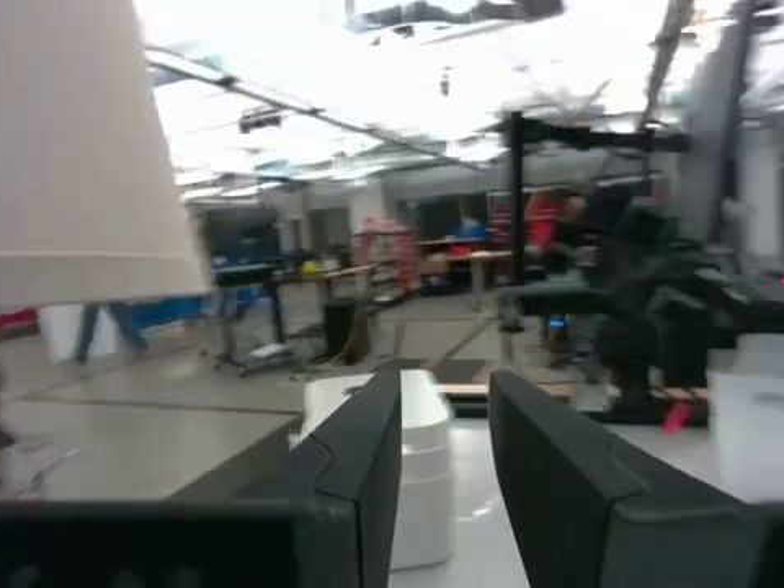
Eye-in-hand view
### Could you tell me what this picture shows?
It shows a blurry view between two dark gripper fingers, with a white container ahead and a large, bright indoor workspace behind it.

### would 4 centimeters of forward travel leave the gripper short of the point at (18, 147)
Yep.

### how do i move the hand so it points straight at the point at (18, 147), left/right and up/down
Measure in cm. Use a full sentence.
To line the gripper up with the point at (18, 147), it should move 12.8 centimeters left and 4.4 centimeters up.

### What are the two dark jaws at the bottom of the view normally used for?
Gripping and picking up objects

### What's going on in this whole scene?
A gripper's dark fingers point toward a white container on a light surface, while a large pale object fills the upper left corner. Behind them is a big room with a gray floor, bright overhead lights, tables, shelves and dark equipment on the right. Someone's legs in blue pants can be seen on the left, and the whole view is rather blurry.

